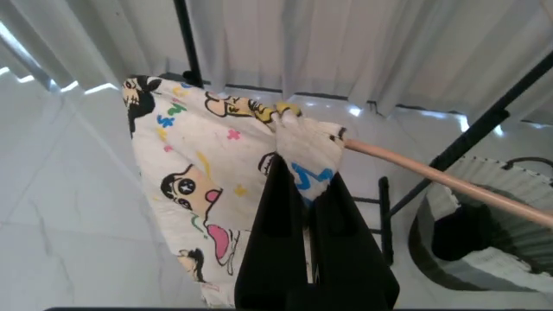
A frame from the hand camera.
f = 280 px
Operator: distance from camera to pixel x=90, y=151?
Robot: Looks like 136.6 cm.
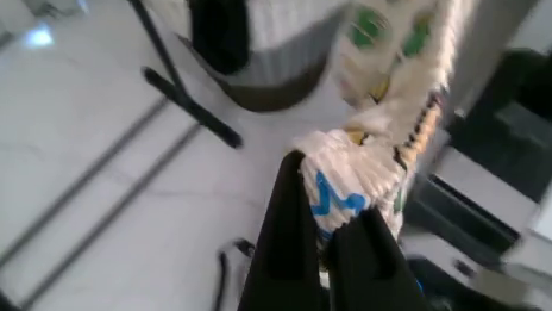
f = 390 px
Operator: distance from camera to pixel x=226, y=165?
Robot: Looks like 109.2 cm.
